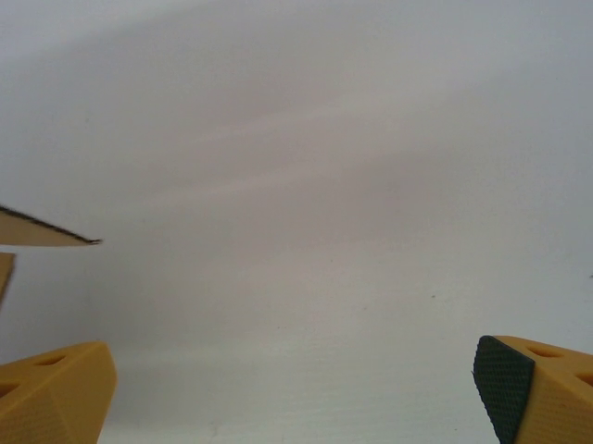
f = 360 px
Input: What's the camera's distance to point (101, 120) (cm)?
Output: Along the camera's viewing axis, point (101, 120) is 28.2 cm out.
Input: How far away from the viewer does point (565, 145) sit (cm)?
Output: Point (565, 145) has a depth from the camera of 20.3 cm.
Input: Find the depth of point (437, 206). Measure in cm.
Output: From where the picture was taken, point (437, 206) is about 21.0 cm away.
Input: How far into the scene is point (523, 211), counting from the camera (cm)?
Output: Point (523, 211) is at a depth of 19.9 cm.
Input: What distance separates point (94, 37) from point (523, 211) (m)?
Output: The 3D distance between point (94, 37) and point (523, 211) comes to 0.354 m.
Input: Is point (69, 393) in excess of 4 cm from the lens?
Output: yes
